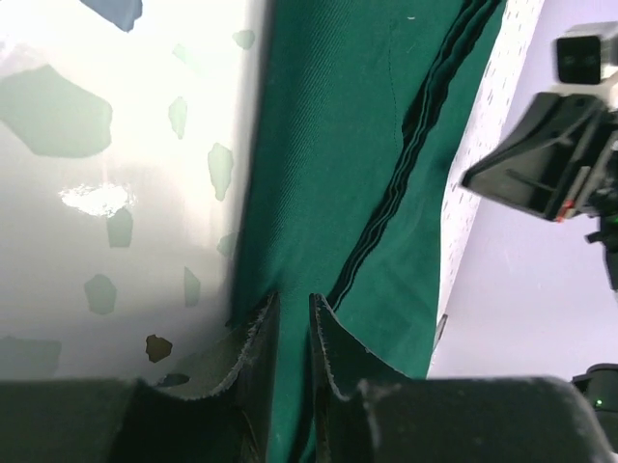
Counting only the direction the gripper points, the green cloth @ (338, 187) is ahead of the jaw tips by 3.9 cm.
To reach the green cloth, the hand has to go right.
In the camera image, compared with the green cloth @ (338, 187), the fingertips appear lower.
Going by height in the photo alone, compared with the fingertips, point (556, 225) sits higher.
